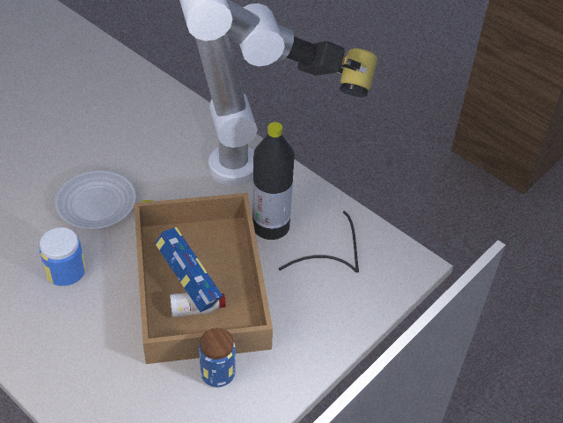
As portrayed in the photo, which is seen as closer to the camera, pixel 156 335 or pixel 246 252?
pixel 156 335

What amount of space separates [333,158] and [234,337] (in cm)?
177.8

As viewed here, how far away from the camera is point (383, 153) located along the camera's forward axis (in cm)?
343.5

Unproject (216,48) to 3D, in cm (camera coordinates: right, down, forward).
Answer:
(-13.6, -34.2, 179.4)

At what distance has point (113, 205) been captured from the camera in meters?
2.02

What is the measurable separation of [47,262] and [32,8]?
41.72 inches

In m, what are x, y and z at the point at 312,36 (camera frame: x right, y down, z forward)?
(0.145, -0.808, 3.942)

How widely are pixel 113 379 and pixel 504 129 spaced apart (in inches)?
78.70

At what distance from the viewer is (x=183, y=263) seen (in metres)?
1.76

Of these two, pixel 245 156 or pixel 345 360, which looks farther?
pixel 245 156

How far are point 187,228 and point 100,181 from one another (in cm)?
26.0

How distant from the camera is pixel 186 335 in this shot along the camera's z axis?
169.9cm

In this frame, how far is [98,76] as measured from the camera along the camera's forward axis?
2344 millimetres

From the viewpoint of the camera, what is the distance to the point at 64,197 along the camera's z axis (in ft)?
6.62

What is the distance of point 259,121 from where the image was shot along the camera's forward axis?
353.8 cm

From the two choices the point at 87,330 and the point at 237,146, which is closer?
the point at 87,330

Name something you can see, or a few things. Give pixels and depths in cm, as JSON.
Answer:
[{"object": "box", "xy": [188, 269], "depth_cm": 175.3}]

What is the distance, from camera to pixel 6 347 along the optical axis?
175.2 cm
